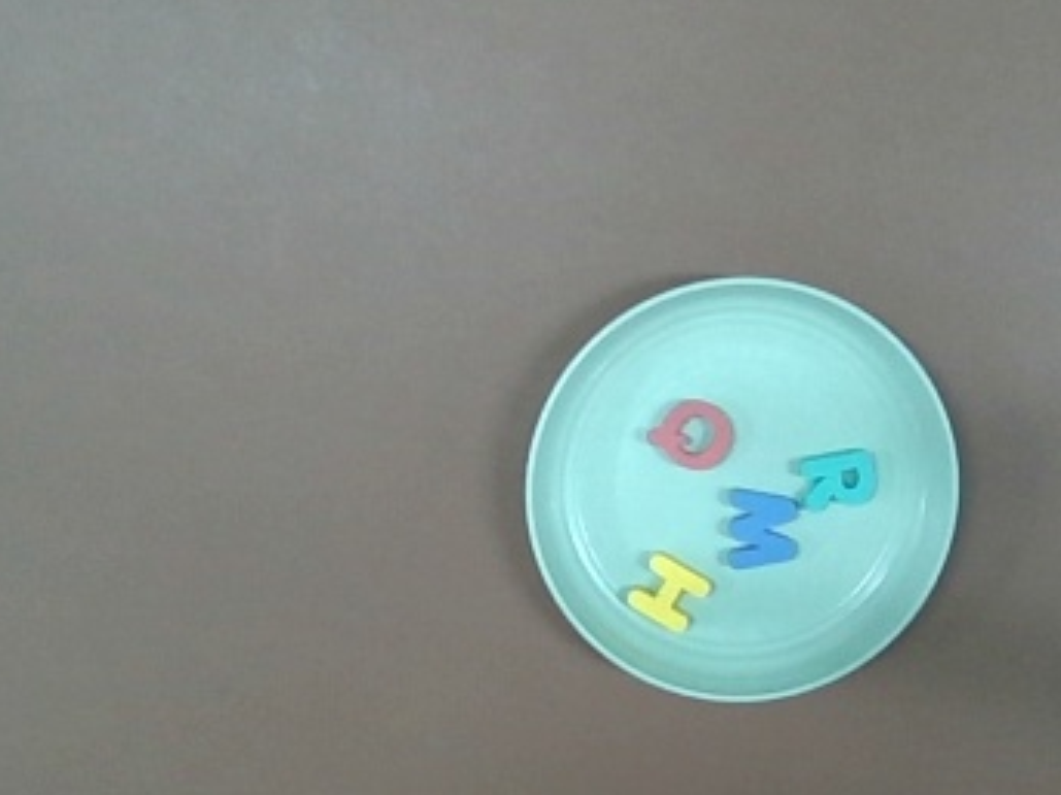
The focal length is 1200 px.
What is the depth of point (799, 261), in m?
0.561
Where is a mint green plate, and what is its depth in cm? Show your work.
Location: (802, 378)
Edge pixels: (527, 490), (957, 490)
Size in pixels = 957 - 527 = 430 px
Real size ~ 20.0 cm
Distance = focal length * real size / size in pixels = 1200 * 20.0 / 430 = 55.8 cm
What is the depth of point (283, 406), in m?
0.570
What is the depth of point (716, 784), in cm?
61.0
